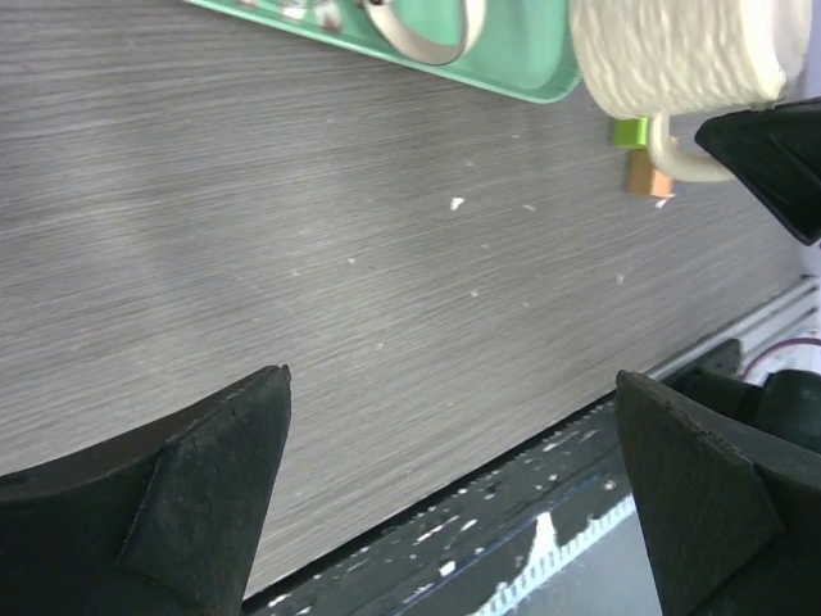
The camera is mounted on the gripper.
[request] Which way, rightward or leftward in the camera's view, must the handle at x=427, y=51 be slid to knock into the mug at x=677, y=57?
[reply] rightward
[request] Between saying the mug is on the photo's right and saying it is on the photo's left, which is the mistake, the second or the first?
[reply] the second
